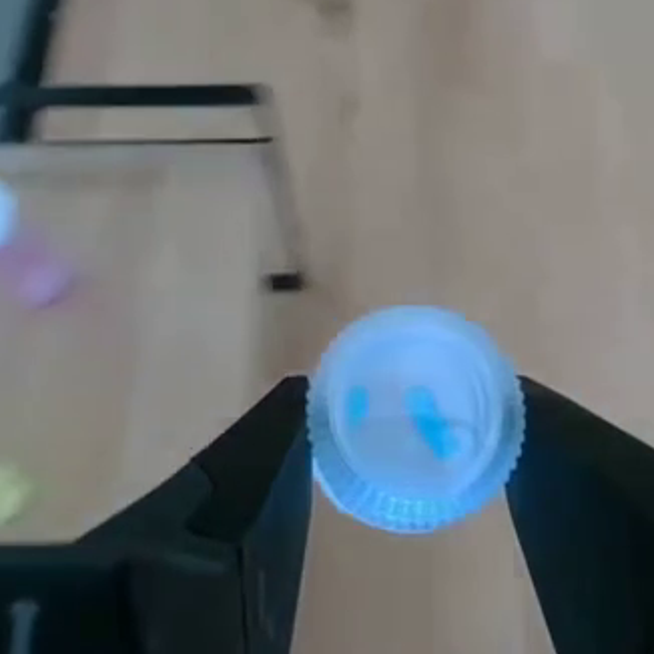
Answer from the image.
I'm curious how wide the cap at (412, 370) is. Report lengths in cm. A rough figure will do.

3

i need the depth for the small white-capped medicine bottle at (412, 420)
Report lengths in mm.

89

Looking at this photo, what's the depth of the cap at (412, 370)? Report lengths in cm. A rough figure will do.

9

